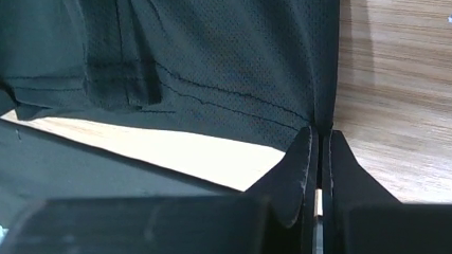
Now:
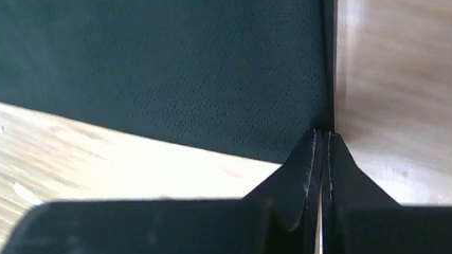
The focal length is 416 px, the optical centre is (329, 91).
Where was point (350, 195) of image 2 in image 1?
on the gripper
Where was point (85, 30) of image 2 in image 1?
out of view
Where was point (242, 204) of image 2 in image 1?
on the gripper
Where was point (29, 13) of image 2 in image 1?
out of view
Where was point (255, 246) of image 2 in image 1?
on the gripper
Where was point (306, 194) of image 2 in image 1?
on the gripper
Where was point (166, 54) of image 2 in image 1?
out of view
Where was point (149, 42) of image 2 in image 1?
out of view
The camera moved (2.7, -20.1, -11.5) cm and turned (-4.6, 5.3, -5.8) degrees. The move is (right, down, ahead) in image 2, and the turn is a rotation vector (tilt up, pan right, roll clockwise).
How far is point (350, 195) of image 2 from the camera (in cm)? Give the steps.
In image 1: it moves with the camera, so can't triangulate
Depth ≈ 8.7 cm
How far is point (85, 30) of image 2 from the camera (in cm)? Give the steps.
In image 1: out of view, so can't triangulate
Depth ≈ 17.1 cm
